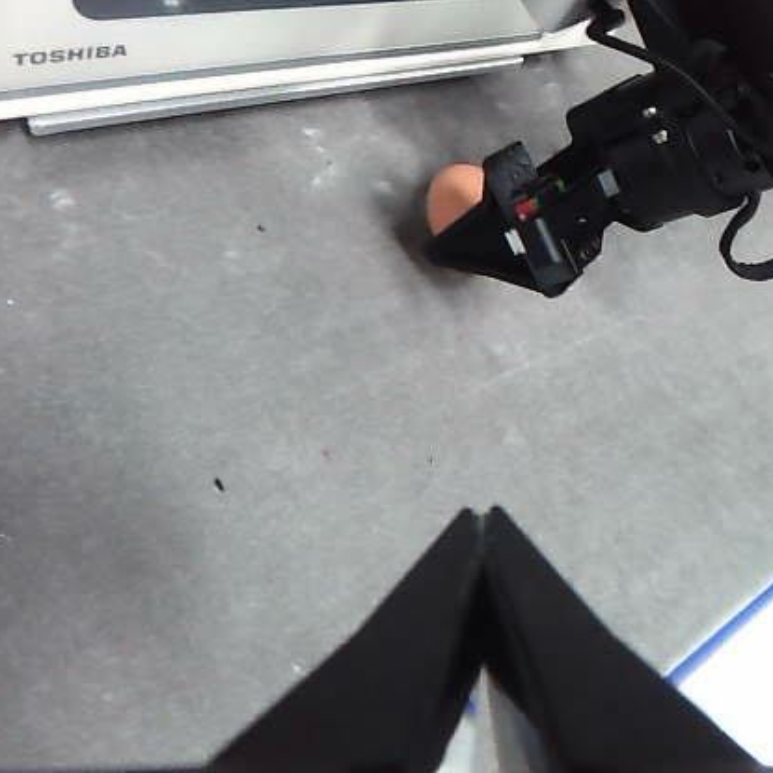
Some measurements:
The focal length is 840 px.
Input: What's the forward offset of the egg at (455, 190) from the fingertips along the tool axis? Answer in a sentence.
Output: In the pointing direction, the distance still to close between the jaws and the egg at (455, 190) is 29.7cm.
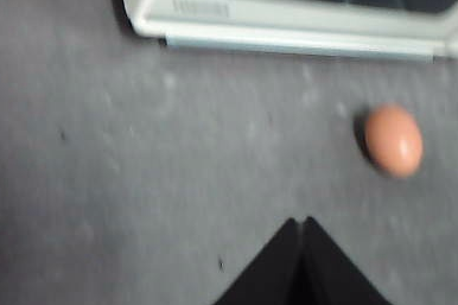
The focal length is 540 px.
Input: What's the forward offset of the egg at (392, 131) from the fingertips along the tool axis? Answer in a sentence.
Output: In the pointing direction, the distance still to close between the jaws and the egg at (392, 131) is 28.7cm.
